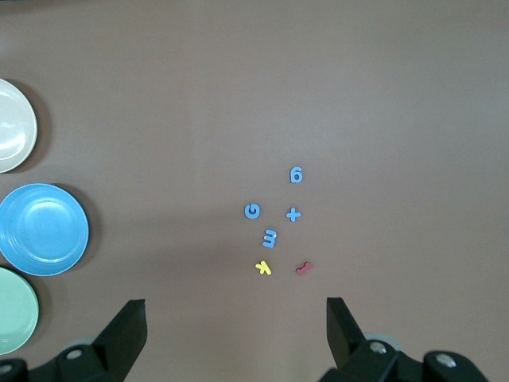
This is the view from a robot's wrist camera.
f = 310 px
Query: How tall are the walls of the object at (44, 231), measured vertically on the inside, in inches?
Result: 0.7 inches
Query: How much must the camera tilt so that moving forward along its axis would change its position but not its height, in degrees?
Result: 85 degrees
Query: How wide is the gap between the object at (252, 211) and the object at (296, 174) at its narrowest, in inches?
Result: 3.4 inches
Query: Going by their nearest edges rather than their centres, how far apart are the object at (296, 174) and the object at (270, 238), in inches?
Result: 4.3 inches
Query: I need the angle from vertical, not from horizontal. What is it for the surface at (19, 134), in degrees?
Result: 85 degrees
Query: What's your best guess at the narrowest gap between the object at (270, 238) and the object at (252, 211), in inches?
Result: 1.4 inches
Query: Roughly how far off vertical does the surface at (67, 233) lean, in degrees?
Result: 88 degrees
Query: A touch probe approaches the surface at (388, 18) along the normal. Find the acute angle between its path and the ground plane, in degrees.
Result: 90 degrees
